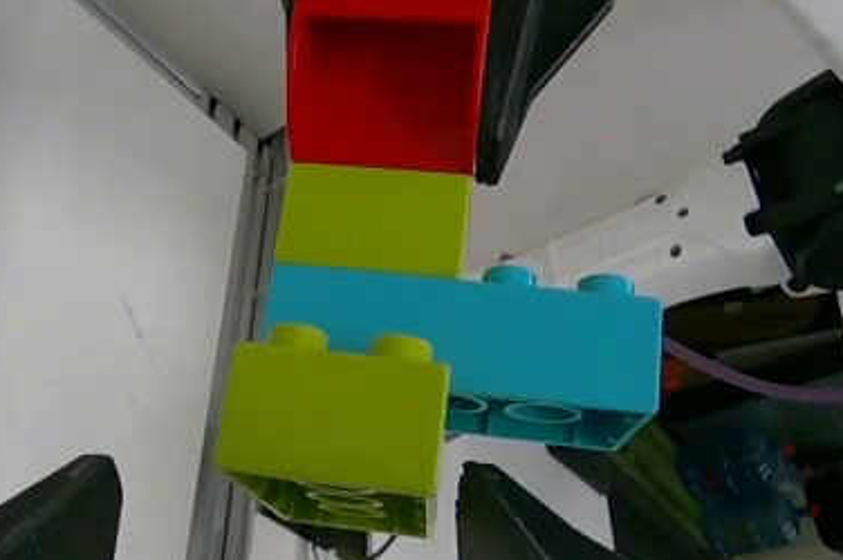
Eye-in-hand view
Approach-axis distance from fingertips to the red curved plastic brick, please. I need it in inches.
2.1 inches
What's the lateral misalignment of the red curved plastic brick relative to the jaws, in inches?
0.7 inches to the right
